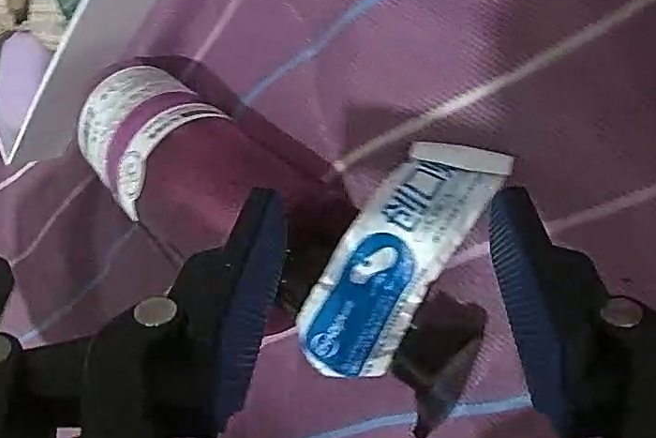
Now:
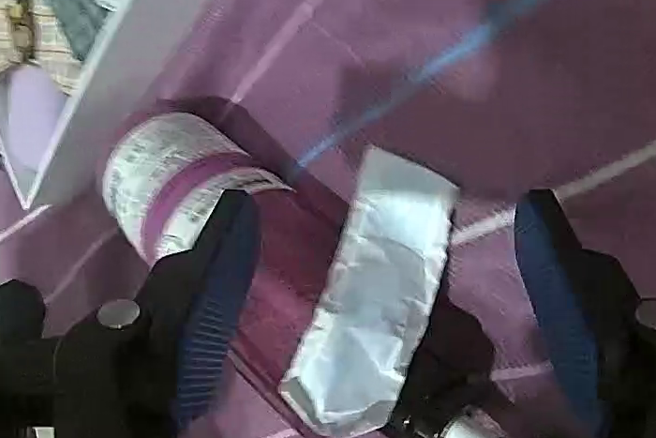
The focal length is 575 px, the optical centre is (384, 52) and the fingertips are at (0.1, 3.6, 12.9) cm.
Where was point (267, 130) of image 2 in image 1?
[222, 80]
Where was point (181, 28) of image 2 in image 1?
out of view
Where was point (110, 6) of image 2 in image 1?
out of view
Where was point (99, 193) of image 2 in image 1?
[76, 134]
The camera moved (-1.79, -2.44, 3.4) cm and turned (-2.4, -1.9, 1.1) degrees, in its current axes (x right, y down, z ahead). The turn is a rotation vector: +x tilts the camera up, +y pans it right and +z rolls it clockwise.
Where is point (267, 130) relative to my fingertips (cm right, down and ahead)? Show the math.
In image 1: (222, 80)
Lens distortion: small
With the camera's turn undone = (222, 80) rotated by (2.4, 1.9, -1.1) degrees = (243, 59)
Disparity in y = 59 − 130 = -71 px
Pixels from centre = 59 − 52 = 7 px
Depth = (focal length × move down − pixels from centre × move ahead) ÷ disparity = (575 × (-2.44) − 7 × 3.4) ÷ (-71) = (-1403 − 23.8) ÷ (-71) = -1426.8 ÷ (-71) = 20.1 cm
Right of the camera = (x − centre x) × depth ÷ focal length = (267 − 384) × 20.1 ÷ 575 = -4.1 cm
Down from the camera = (y − centre y) × depth ÷ focal length = (130 − 52) × 20.1 ÷ 575 = 2.7 cm
From the fingertips = (right, down, depth) − fingertips = (-4.1, 2.7, 20.1) − (0.1, 3.6, 12.9) = (-4.2, -0.9, 7.2) cm
Between the fingers? no
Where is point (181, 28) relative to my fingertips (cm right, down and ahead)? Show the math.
In image 1: out of view, so can't triangulate
Depth by eye ≈ 20.0 cm
Right of the camera ≈ -7.4 cm
Down from the camera ≈ -0.9 cm
From the fingertips = (right, down, depth) − fingertips = (-7.4, -0.9, 20.0) − (0.1, 3.6, 12.9) = (-7.5, -4.5, 7.1) cm
Between the fingers? no
